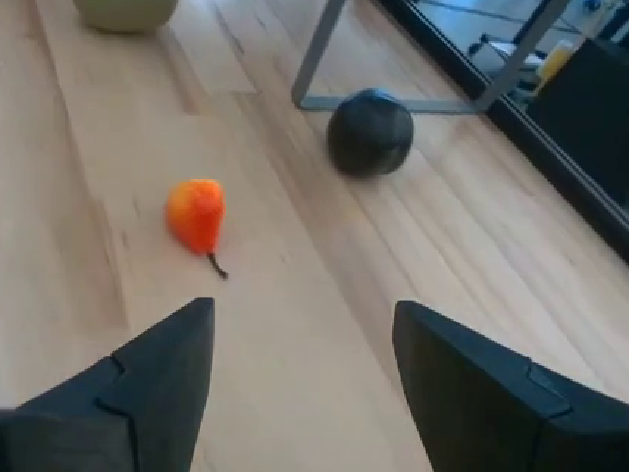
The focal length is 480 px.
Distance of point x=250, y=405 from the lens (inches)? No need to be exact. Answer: 8 inches.
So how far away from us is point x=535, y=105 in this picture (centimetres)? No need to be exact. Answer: 235 centimetres.
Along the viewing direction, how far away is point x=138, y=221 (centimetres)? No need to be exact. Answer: 23 centimetres.
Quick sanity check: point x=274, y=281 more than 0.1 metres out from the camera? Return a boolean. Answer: True
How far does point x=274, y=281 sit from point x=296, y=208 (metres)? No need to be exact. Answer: 0.06 metres.
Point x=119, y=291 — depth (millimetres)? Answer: 200 millimetres.
